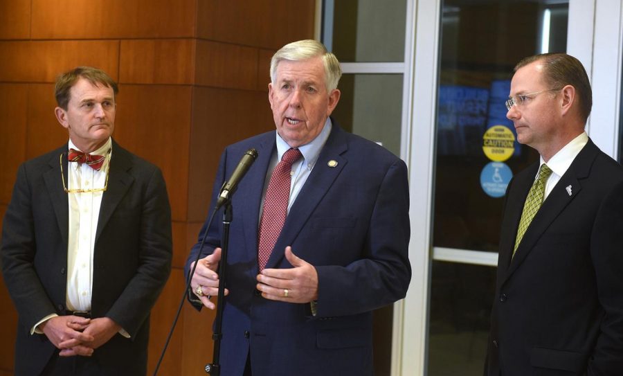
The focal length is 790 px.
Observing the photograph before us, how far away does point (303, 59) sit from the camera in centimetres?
268

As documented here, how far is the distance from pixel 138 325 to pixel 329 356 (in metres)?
1.14

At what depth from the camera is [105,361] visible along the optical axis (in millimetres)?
3316

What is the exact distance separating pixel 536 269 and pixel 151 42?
10.3 ft

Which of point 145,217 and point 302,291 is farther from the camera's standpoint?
point 145,217

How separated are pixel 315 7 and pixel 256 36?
0.69 m

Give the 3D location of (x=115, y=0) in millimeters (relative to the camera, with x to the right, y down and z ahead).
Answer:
(-1249, -1194, 5023)

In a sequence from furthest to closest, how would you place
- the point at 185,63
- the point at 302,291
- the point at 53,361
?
the point at 185,63 > the point at 53,361 > the point at 302,291

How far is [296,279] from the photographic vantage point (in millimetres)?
2379

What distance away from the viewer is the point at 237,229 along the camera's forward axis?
266 centimetres

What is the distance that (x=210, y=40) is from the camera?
4.88 m

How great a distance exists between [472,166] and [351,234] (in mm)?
2726

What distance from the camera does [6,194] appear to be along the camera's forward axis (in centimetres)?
532

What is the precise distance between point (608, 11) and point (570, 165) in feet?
7.74

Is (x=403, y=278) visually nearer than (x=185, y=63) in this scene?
Yes

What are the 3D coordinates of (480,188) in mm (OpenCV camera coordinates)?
(1097, 4, 5117)

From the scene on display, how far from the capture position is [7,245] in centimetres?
341

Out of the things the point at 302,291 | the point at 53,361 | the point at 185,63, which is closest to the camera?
the point at 302,291

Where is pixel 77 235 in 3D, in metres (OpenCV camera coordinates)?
(-1.00, 0.20, 3.38)

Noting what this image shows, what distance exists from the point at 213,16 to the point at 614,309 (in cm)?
325

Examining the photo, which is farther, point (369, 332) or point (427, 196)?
point (427, 196)

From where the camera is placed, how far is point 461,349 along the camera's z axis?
5.20 meters

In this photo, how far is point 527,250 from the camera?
2604 mm
